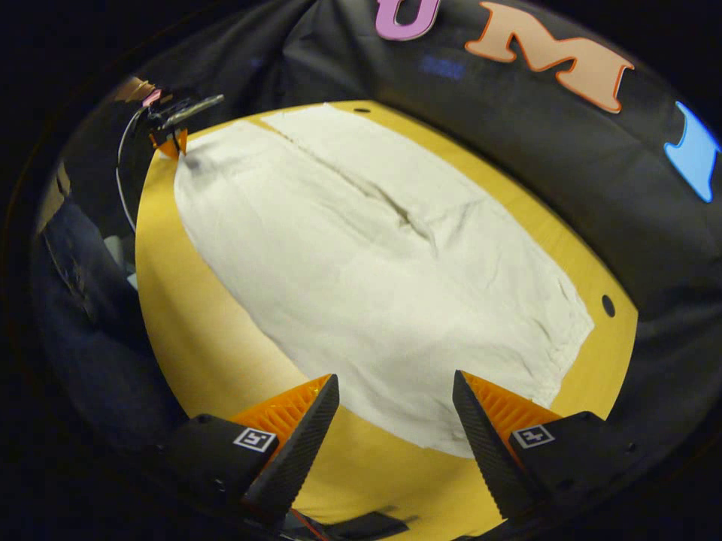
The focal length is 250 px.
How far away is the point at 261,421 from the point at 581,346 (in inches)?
16.10

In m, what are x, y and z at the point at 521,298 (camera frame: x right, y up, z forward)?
(0.203, -0.041, 0.257)

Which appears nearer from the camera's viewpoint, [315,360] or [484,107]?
[315,360]

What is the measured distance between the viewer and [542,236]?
36.0 cm

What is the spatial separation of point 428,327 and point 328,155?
1.150 ft

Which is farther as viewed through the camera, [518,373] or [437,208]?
[437,208]

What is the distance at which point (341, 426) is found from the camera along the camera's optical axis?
164mm

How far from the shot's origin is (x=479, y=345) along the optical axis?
21.3 centimetres

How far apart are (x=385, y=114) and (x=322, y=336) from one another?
71.8 cm

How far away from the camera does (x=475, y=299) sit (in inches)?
9.66

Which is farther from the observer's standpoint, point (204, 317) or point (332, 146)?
point (332, 146)

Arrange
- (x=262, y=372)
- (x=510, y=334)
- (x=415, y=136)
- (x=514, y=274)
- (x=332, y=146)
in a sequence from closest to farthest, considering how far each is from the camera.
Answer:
1. (x=262, y=372)
2. (x=510, y=334)
3. (x=514, y=274)
4. (x=332, y=146)
5. (x=415, y=136)

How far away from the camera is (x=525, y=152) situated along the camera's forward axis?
0.40m

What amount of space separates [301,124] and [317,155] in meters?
0.17

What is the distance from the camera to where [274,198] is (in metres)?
0.31

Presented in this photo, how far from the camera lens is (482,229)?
0.32 m

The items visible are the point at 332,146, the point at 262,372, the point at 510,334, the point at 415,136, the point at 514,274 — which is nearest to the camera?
the point at 262,372

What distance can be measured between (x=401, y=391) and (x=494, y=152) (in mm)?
612

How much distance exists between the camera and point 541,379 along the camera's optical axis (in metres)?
0.19

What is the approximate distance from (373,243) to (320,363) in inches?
6.18

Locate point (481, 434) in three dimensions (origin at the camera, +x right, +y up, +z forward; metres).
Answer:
(0.050, -0.083, 0.072)

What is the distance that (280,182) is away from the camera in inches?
13.24

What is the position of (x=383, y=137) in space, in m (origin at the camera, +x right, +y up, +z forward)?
(0.036, 0.313, 0.431)
